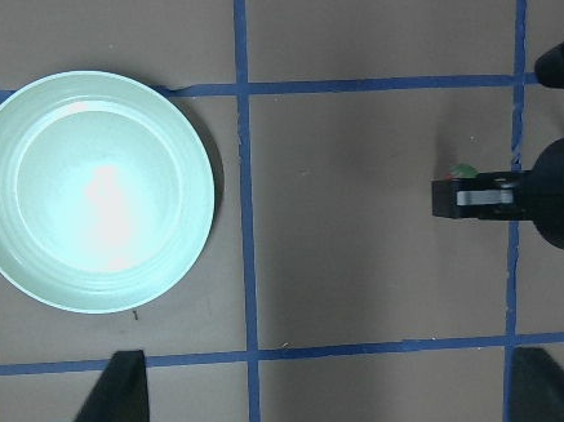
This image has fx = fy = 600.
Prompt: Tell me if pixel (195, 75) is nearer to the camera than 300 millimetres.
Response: No.

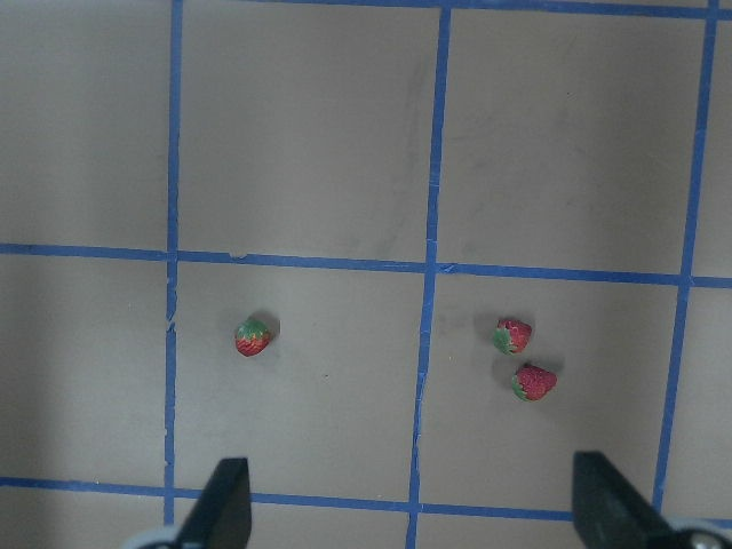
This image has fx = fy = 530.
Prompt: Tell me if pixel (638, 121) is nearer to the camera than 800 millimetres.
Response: Yes.

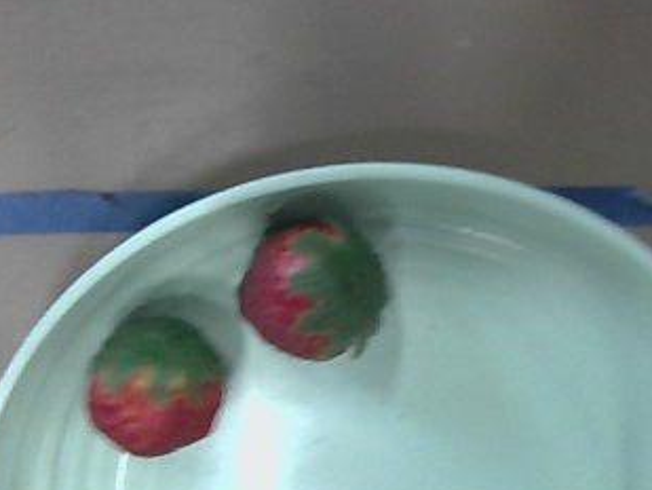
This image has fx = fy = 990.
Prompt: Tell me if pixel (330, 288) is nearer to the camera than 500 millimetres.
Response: Yes.

